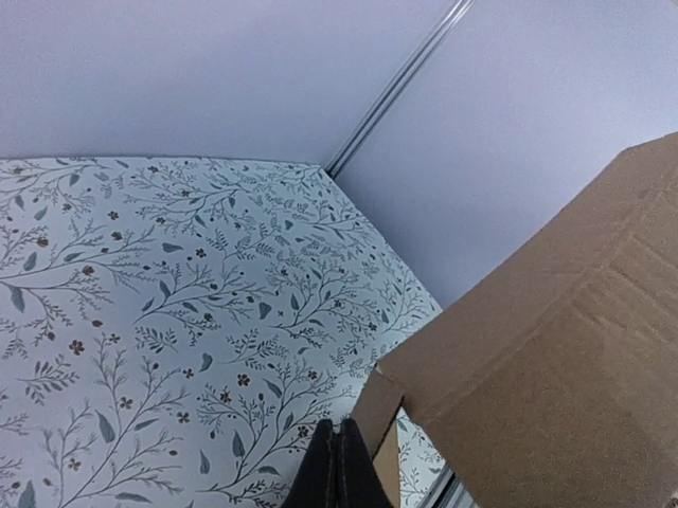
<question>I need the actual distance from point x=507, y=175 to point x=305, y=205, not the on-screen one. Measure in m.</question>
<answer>approx. 0.462 m</answer>
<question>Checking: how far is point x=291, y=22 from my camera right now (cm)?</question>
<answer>approx. 54.0 cm</answer>
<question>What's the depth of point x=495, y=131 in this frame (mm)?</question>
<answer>approx. 748 mm</answer>
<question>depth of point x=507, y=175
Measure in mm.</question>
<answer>approx. 744 mm</answer>
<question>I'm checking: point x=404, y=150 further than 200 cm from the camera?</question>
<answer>no</answer>
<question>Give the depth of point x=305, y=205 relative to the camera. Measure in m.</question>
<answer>approx. 0.775 m</answer>
